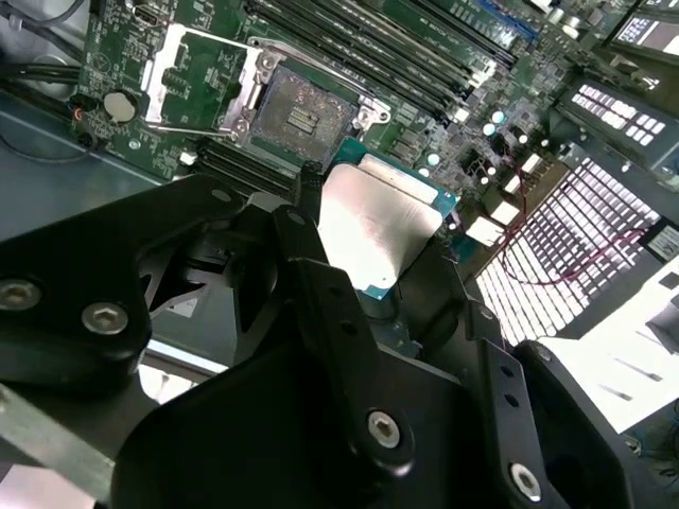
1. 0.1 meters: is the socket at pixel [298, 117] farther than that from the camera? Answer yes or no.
yes
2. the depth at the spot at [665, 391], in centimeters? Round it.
47 centimeters
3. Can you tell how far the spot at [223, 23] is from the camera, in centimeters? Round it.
26 centimeters
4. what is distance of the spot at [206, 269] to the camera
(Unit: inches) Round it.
4 inches
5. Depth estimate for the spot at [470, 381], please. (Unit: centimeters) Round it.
9 centimeters
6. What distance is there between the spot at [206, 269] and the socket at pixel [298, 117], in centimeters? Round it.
21 centimeters
